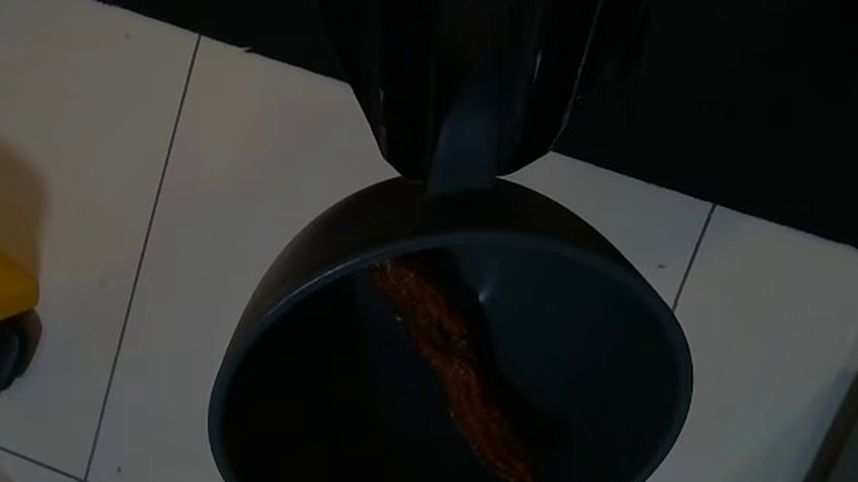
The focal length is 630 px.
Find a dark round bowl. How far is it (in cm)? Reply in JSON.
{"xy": [338, 444], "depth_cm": 18.1}
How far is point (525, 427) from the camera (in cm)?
18.0
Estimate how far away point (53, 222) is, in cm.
74.2
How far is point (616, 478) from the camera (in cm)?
16.1
